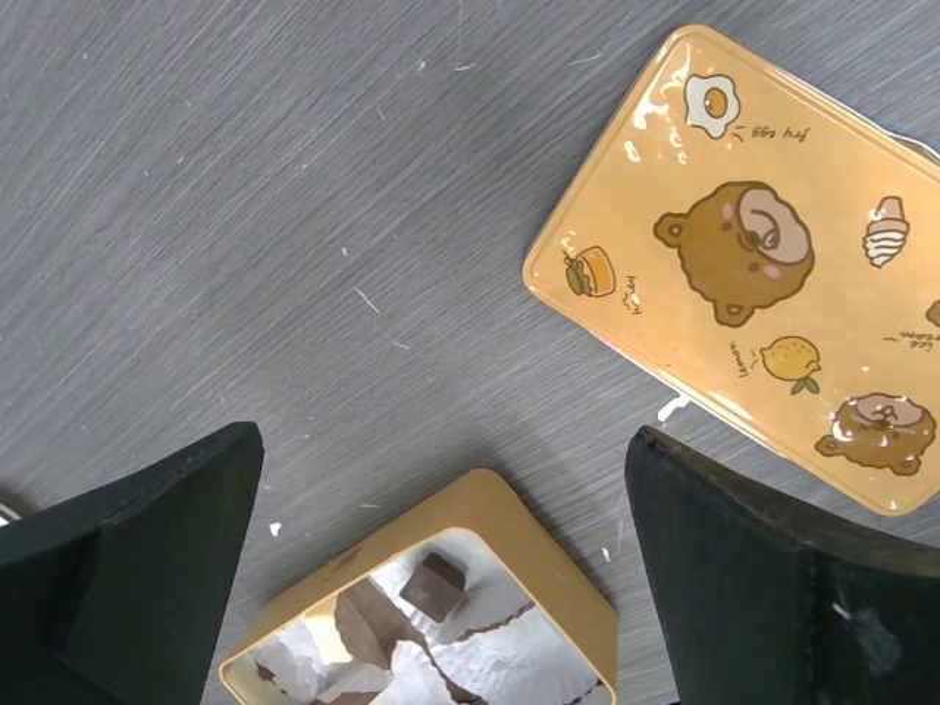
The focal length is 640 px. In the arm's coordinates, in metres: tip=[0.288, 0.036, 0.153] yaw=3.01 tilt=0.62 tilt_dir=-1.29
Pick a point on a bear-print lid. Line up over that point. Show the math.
Bear-print lid: at (827, 287)
Going straight down, the gripper lands at: (533, 303)
Gap right in the picture ~ 0.113 m
Gap up in the picture ~ 0.016 m
Picture right, in the arm's axes = (cos(yaw), sin(yaw)) = (cos(3.01), sin(3.01)) = (-0.991, 0.131)
Picture up, in the arm's axes = (-sin(yaw), cos(yaw)) = (-0.131, -0.991)
Move = gap right * picture right + gap up * picture up = 0.113 * (-0.991, 0.131) + 0.016 * (-0.131, -0.991) = (-0.114, -0.001) m
Goal = tip + move = (0.288, 0.036) + (-0.114, -0.001) = (0.174, 0.035) m
Length of the move = sqrt((-0.114)**2 + (-0.001)**2) = 0.114 m
Lined up before moving (within 0.02 m)? 0.114 >= 0.02, so no
